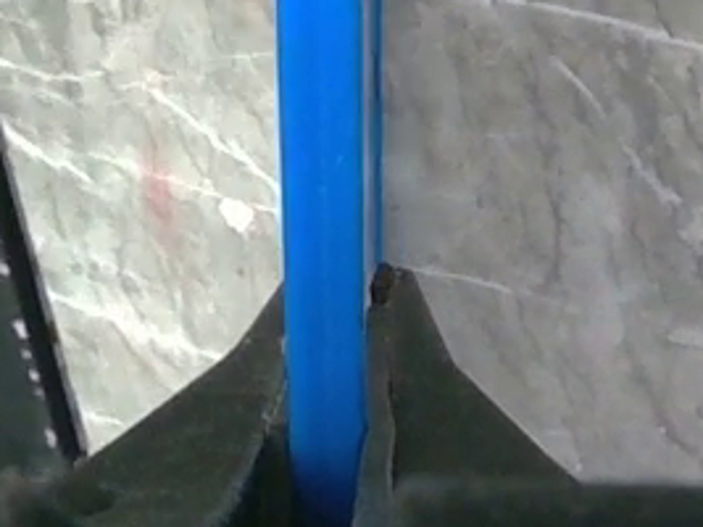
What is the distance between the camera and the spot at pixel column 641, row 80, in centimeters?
26.8 cm.
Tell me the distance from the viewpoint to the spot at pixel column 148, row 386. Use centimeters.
36.0 cm.
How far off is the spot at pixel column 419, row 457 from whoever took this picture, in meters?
0.086 m.
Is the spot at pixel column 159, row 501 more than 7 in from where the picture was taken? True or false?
False.
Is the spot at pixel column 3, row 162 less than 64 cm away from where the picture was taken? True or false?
True.
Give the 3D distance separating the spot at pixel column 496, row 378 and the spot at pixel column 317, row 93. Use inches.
9.4 in.
